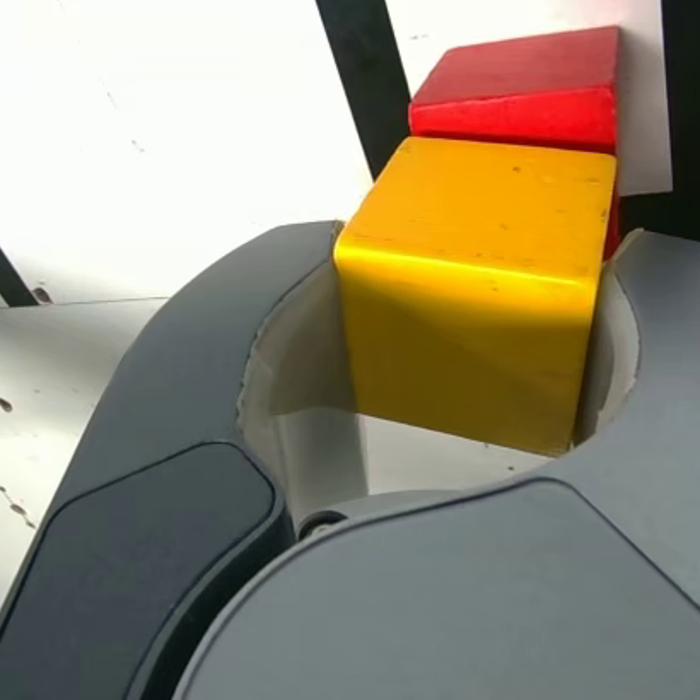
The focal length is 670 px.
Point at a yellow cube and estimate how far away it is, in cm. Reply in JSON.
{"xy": [468, 251], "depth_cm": 10.3}
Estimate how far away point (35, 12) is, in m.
0.200
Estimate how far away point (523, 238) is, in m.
0.105
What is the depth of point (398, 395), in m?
0.121
